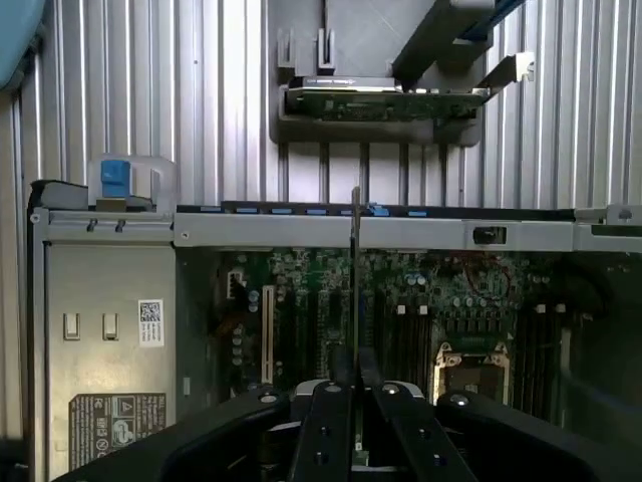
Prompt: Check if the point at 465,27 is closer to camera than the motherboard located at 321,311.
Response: Yes.

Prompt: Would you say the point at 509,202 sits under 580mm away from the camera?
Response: Yes.

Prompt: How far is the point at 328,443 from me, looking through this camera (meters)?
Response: 0.08m.

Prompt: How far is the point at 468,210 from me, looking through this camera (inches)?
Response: 15in.

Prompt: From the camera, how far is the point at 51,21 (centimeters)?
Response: 35cm.

